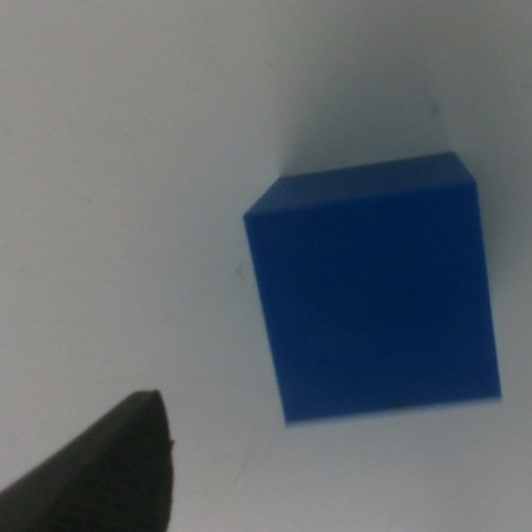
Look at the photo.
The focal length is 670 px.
Give the sideways, vertical and forward/back distances from the fingertips to the blue cube at x=373, y=288. Round it.
Left by 0 cm, up by 1 cm, forward by 3 cm
